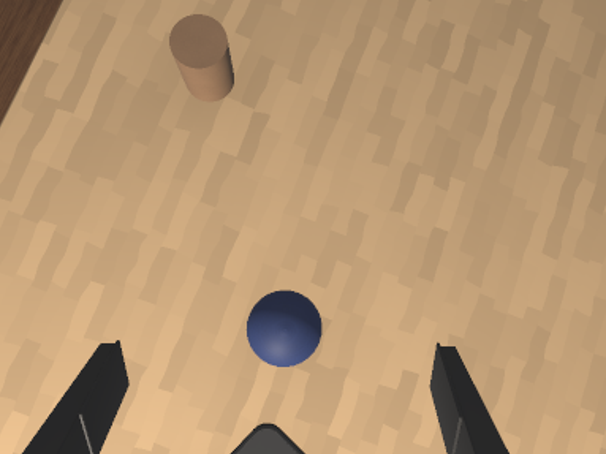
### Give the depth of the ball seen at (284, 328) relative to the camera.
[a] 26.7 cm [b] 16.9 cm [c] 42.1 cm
a

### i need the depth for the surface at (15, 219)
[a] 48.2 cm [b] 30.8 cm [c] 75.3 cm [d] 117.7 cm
b

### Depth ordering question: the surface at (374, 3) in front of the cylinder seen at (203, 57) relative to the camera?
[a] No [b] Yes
a

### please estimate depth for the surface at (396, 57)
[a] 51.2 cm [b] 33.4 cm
b

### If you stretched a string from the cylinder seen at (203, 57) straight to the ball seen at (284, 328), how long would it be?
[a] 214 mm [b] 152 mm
b

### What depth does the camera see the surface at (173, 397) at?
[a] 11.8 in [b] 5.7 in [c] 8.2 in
a

